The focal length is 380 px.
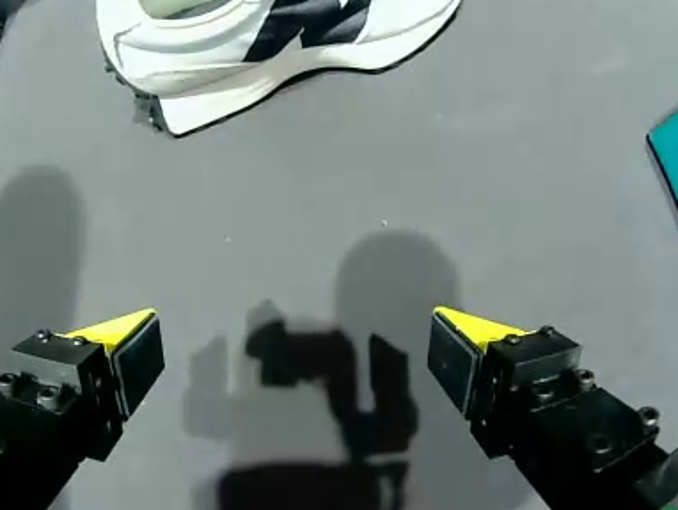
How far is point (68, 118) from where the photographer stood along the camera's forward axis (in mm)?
245

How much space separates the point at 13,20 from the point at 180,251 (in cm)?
42.5

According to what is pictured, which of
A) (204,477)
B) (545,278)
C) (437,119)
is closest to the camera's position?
(204,477)

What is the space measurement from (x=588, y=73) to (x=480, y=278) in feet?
0.72

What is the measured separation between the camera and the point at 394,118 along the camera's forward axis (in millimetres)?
245

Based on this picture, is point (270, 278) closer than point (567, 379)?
No

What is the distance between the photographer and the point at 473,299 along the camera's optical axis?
0.22 m

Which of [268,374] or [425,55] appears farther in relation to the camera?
[425,55]

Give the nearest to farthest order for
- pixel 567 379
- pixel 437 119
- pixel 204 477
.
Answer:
pixel 567 379
pixel 204 477
pixel 437 119

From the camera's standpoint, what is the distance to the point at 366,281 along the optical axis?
8.87 inches

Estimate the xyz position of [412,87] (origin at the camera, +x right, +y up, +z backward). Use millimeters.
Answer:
(56, 118, -250)

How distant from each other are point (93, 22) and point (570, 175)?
0.46 m

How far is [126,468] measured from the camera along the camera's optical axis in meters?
0.20

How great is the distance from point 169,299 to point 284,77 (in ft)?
0.56

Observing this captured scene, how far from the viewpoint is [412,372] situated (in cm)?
21.5

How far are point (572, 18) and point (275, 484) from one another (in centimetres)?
46.1

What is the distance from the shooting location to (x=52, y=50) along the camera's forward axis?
0.26 m

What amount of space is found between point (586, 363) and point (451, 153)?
179 mm

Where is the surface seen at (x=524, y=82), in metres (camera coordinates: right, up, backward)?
(0.153, 0.128, -0.253)

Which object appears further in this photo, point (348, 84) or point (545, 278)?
point (348, 84)

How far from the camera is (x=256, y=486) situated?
20.0 centimetres

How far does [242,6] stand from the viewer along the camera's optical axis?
171 millimetres

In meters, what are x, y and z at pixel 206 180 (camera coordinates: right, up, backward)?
(-0.088, 0.048, -0.236)
